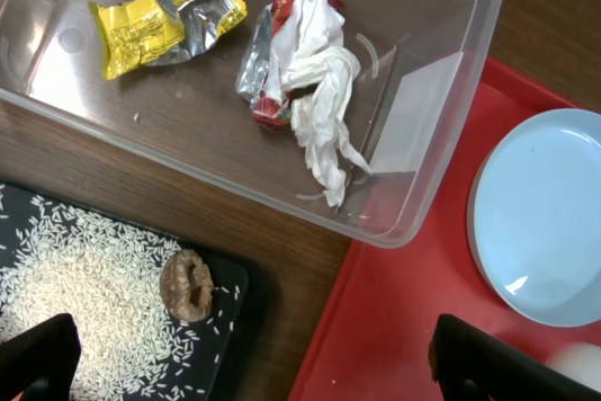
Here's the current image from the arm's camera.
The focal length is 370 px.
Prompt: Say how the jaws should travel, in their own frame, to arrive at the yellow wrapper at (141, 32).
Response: Roughly 0.081 m left, 0.068 m up and 0.207 m forward.

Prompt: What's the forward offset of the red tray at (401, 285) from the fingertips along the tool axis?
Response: 0.175 m.

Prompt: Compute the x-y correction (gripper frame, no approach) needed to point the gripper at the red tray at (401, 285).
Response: The in-plane displacement from the gripper axis to the red tray at (401, 285) amounts to 0.121 m right and 0.125 m down.

